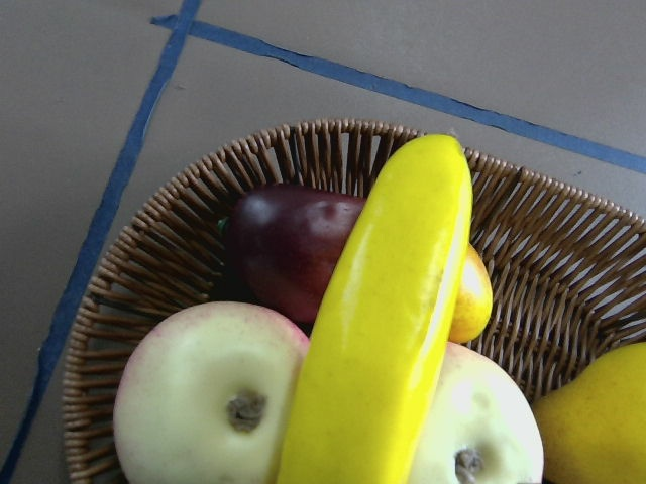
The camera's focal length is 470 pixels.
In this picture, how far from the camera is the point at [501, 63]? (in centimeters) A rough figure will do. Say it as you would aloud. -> twenty-eight centimetres
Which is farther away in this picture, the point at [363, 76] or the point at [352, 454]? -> the point at [363, 76]
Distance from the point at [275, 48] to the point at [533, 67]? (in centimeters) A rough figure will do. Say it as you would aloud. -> sixteen centimetres
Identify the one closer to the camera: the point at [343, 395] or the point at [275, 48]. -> the point at [343, 395]
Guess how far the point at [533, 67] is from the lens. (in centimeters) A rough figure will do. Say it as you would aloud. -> twenty-eight centimetres
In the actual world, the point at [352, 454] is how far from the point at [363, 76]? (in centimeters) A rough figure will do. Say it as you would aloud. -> twenty-one centimetres
